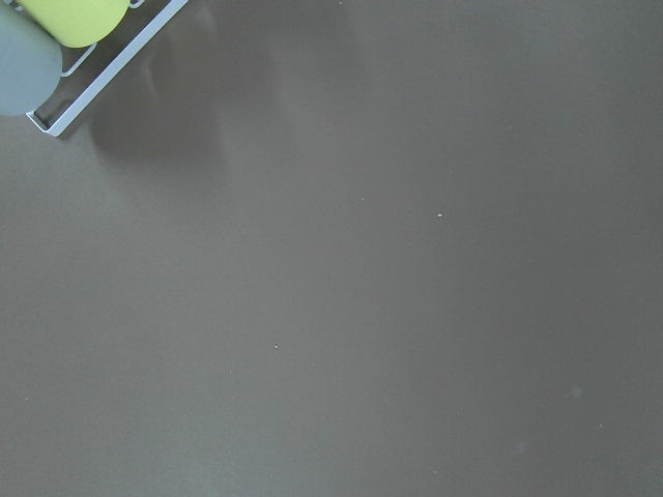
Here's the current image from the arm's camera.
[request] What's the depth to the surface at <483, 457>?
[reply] 0.404m.
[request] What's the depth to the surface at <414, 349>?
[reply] 0.411m.
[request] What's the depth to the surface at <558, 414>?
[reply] 0.401m.
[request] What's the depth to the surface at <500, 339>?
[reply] 0.406m.
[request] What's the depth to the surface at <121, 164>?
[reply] 0.435m.
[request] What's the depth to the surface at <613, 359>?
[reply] 0.399m.
